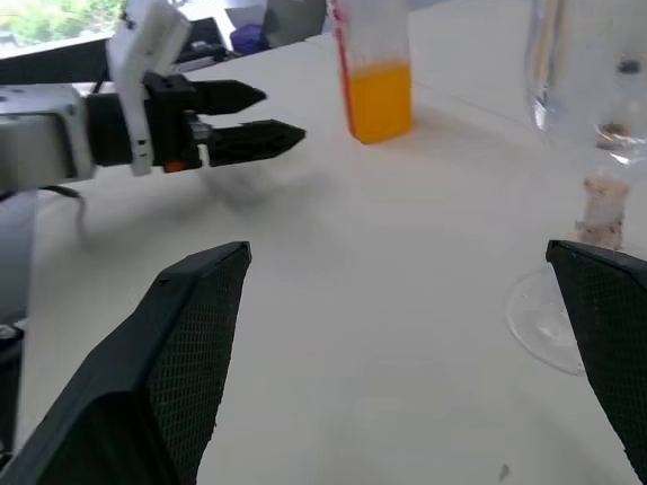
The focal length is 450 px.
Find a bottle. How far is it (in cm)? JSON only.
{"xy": [369, 2], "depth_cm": 33.2}
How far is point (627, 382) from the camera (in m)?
0.074
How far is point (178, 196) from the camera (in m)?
0.354
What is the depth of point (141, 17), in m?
0.262
